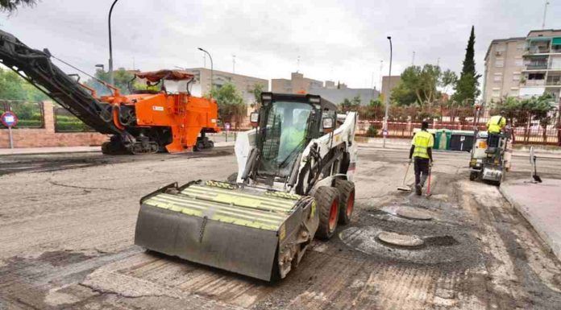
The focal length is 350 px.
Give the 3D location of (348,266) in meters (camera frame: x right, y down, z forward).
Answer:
(0.81, 1.33, 4.14)

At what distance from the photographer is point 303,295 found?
11.1 feet

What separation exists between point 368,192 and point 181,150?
10691 mm

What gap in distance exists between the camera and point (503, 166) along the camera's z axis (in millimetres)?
10156

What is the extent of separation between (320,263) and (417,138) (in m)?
5.43

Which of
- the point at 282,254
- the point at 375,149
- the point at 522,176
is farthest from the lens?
the point at 375,149

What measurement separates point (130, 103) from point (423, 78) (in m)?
51.7

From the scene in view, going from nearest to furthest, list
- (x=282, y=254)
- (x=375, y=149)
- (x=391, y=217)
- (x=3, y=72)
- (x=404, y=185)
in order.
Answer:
(x=282, y=254) < (x=391, y=217) < (x=404, y=185) < (x=375, y=149) < (x=3, y=72)

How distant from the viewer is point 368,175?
38.1 ft

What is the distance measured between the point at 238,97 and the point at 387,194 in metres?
43.5

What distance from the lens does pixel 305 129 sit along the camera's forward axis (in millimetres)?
5336

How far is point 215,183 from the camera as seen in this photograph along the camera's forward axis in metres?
4.80

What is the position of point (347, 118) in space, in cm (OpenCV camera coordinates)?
(130, -70, 672)

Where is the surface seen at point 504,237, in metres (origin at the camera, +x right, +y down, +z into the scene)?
(3.59, 1.31, 5.54)

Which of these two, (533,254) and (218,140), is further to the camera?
(218,140)

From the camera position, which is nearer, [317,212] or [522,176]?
[317,212]

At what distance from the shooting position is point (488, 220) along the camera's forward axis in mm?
6551

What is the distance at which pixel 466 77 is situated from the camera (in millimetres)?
55031

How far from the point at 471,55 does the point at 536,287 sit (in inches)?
2680

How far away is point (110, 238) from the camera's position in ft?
15.5

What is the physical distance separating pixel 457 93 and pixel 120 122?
2156 inches

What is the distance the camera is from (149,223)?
4.03 meters
